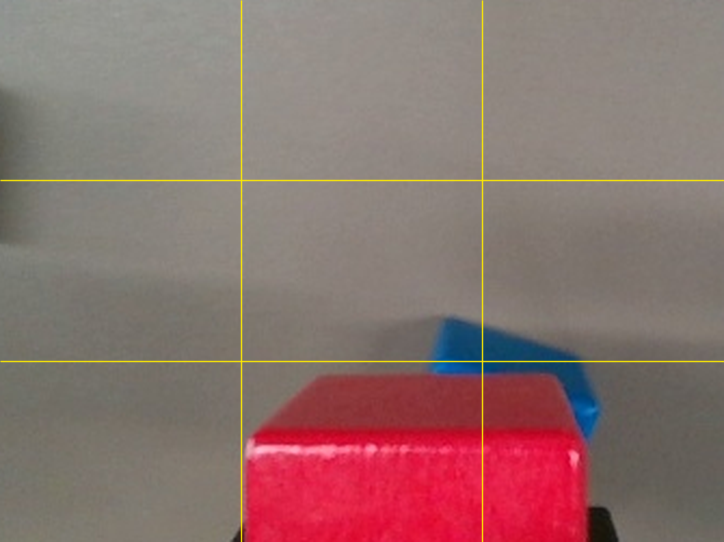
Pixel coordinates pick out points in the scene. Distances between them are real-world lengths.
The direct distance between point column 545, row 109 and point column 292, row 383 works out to 12.6cm.
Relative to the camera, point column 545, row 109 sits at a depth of 26.4cm.
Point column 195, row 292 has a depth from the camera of 29.4cm.
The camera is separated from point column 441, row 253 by 27.9cm.
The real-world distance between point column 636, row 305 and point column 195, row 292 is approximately 14.9cm.
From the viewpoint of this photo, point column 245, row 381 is 29.8cm away.
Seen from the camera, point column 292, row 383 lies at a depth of 29.6cm.
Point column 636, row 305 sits 27.3cm from the camera.
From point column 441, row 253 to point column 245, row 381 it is 8.1cm.
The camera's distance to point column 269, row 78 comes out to 27.5cm.
